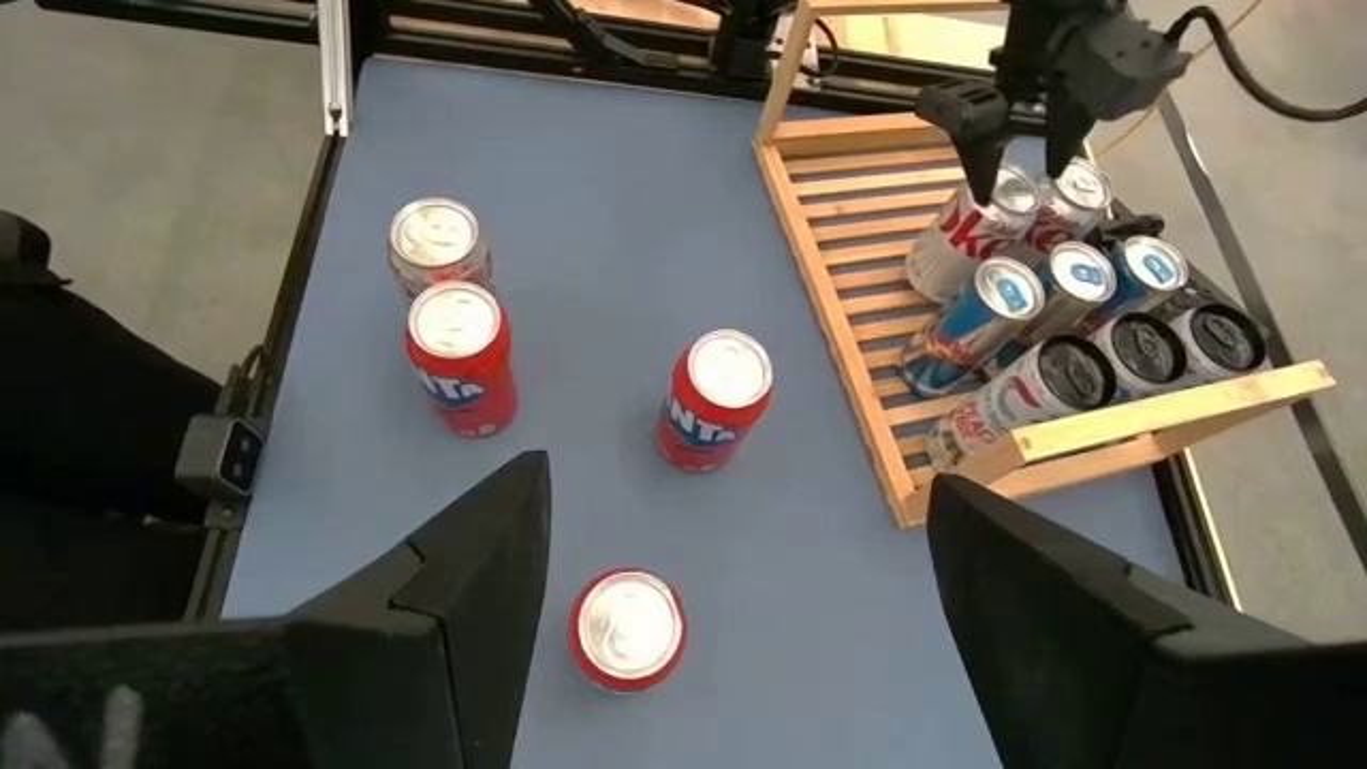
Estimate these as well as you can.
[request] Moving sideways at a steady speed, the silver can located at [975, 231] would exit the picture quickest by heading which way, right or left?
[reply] Right
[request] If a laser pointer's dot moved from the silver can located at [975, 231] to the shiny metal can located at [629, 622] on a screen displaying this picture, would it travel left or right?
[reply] Left
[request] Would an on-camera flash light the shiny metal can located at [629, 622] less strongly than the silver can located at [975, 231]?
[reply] No
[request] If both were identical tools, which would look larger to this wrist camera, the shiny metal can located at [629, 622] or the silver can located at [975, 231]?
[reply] The shiny metal can
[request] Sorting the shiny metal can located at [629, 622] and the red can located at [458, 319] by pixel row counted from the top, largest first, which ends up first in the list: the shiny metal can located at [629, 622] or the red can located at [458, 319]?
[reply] The shiny metal can
